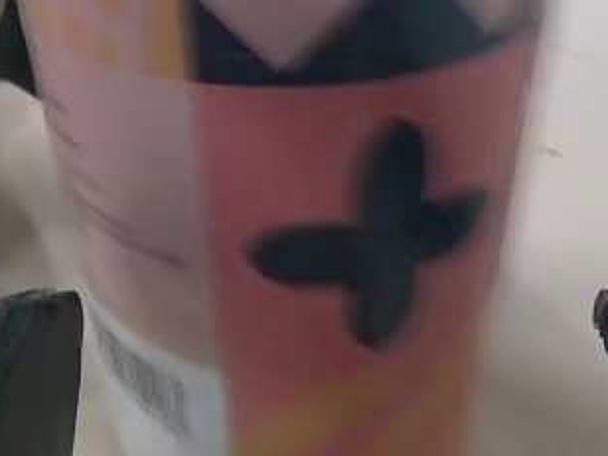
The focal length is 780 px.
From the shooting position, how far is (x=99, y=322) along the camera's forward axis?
0.117m

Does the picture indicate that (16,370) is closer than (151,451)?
Yes

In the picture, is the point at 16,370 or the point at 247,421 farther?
the point at 247,421

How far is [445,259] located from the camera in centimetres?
10.0

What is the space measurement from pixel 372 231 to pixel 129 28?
36 millimetres

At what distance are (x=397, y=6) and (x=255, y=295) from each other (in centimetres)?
3.8

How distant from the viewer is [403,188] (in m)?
0.089

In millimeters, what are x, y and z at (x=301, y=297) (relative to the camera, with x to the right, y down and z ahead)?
(0, 9, 95)

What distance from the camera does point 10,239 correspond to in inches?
8.61

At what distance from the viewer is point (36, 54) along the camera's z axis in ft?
0.307

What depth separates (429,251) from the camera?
0.097 metres

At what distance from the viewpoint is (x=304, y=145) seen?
0.083m

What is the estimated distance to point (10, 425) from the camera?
69mm

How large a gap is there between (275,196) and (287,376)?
0.028m

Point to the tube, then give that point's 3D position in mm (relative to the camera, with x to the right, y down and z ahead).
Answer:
[303,158], at (0, -7, 84)

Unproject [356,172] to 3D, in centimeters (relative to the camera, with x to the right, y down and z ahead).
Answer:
(0.6, -0.6, 8.6)
